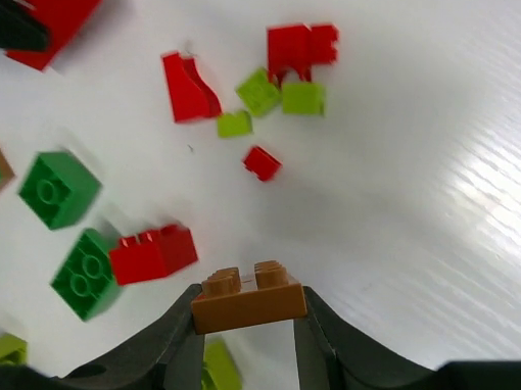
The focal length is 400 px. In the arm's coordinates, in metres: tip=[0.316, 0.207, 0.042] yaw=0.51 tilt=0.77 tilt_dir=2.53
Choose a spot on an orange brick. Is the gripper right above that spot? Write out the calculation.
Orange brick: pixel (265, 296)
Going straight down, the gripper lands at: (295, 259)
Offset right in the image ≈ 0.018 m, after correcting for the viewing angle (in raw pixels, the point is left of the landing spot)
Offset up in the image ≈ 0.010 m, after correcting for the viewing angle (in raw pixels, the point is below the landing spot)
Image right, in the arm's axes = (cos(yaw), sin(yaw)) = (cos(0.51), sin(0.51)) = (0.873, 0.488)
Image up, in the arm's axes = (-sin(yaw), cos(yaw)) = (-0.488, 0.873)
Move = offset right × image right + offset up × image up = 0.018 × (0.873, 0.488) + 0.010 × (-0.488, 0.873) = (0.011, 0.018) m
Target = tip + move = (0.316, 0.207) + (0.011, 0.018) = (0.327, 0.225) m
Length of the move = √(0.011² + 0.018²) = 0.021 m
Lined up (within 0.02 m)? 0.021 ≥ 0.02, so no
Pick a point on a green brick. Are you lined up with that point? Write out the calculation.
Green brick: pixel (60, 189)
Going straight down, the gripper lands at: (295, 259)
Offset right in the image ≈ -0.128 m
Offset up in the image ≈ 0.034 m
Image right, in the arm's axes = (cos(yaw), sin(yaw)) = (cos(0.51), sin(0.51)) = (0.873, 0.488)
Image up, in the arm's axes = (-sin(yaw), cos(yaw)) = (-0.488, 0.873)
Move = offset right × image right + offset up × image up = -0.128 × (0.873, 0.488) + 0.034 × (-0.488, 0.873) = (-0.128, -0.033) m
Target = tip + move = (0.316, 0.207) + (-0.128, -0.033) = (0.188, 0.174) m
Length of the move = √((-0.128)² + (-0.033)²) = 0.132 m
Lined up (within 0.02 m)? 0.132 ≥ 0.02, so no
